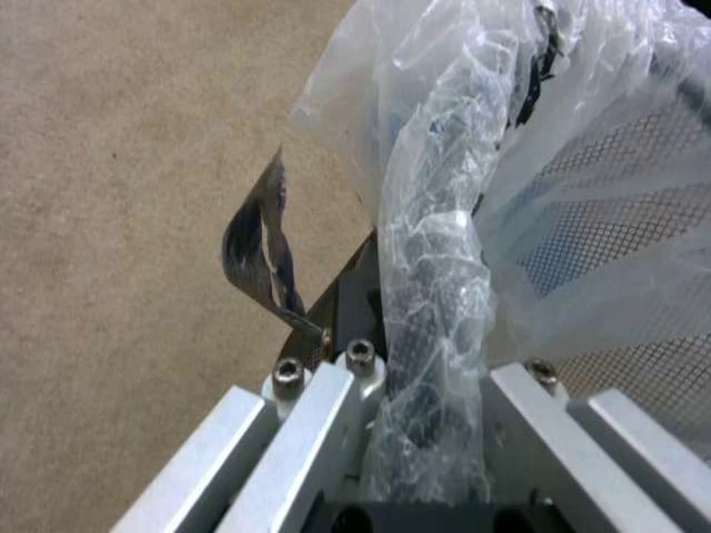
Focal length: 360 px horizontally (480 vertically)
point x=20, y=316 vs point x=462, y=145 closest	point x=462, y=145
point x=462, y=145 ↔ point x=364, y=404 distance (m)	0.059
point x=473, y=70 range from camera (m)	0.103
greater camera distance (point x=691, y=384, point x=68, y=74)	point x=68, y=74
